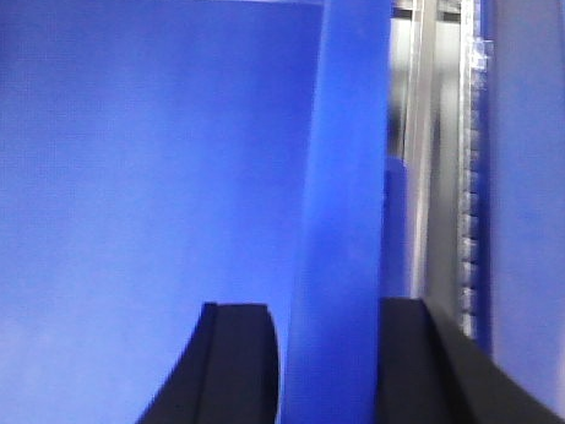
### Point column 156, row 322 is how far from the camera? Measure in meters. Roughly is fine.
It's 0.27 meters away.

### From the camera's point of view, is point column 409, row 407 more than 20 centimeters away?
no

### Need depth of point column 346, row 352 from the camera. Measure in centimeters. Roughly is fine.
Estimated at 10 centimeters.

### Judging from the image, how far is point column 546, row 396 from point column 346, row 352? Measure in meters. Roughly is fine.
Roughly 0.15 meters in a straight line.

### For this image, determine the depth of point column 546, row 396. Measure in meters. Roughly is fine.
Roughly 0.22 meters.

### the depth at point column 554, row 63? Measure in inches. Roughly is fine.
Depth: 11 inches.

